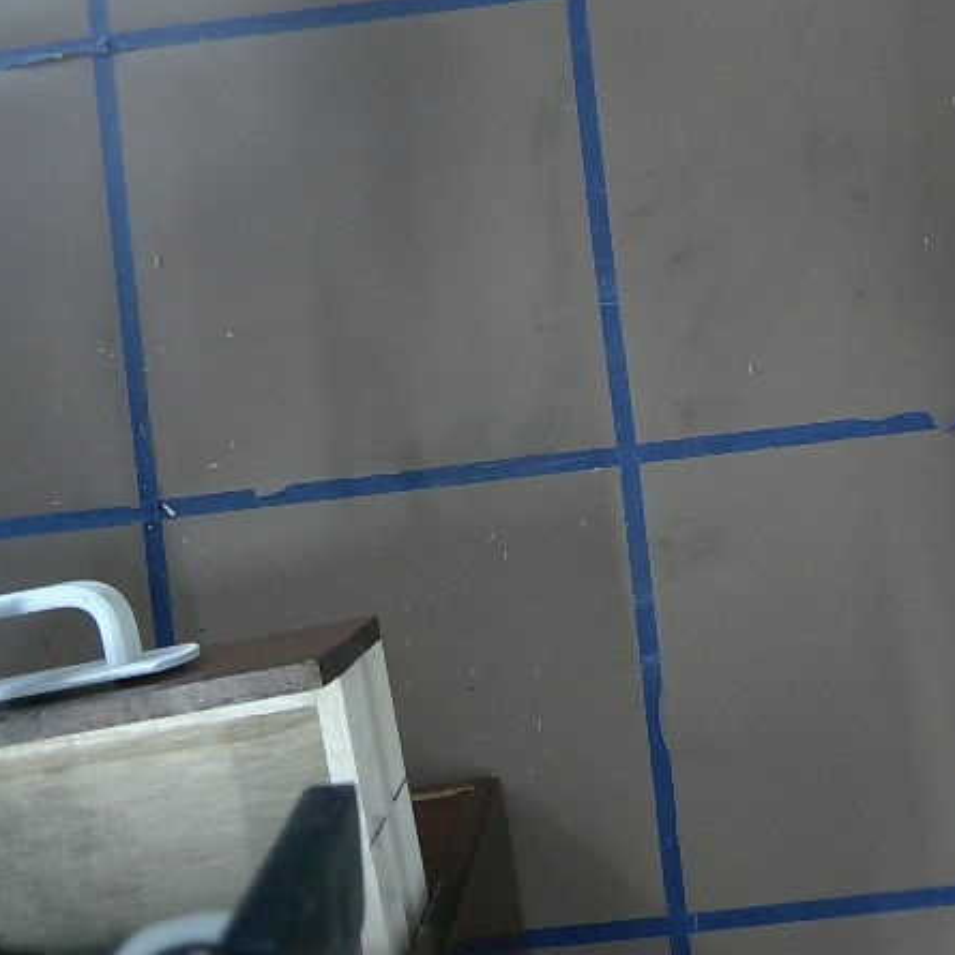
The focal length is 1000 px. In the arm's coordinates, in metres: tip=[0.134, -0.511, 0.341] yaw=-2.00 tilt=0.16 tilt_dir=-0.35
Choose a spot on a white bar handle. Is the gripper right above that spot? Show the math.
White bar handle: pixel (101, 601)
Where the gripper would land: (623, 598)
Error right in the image ≈ -0.209 m
Error up in the image ≈ 0.012 m
Image right, in the arm's axes = (cos(yaw), sin(yaw)) = (cos(-2.00), sin(-2.00)) = (-0.416, -0.909)
Image up, in the arm's axes = (-sin(yaw), cos(yaw)) = (0.909, -0.416)
Move = error right * image right + error up * image up = -0.209 * (-0.416, -0.909) + 0.012 * (0.909, -0.416) = (0.098, 0.185) m
New position = tip + move = (0.134, -0.511) + (0.098, 0.185) = (0.232, -0.326) m
Distance to move = sqrt(0.098^2 + 0.185^2) = 0.209 m
Lined up (within 0.02 m)? 0.209 >= 0.02, so no
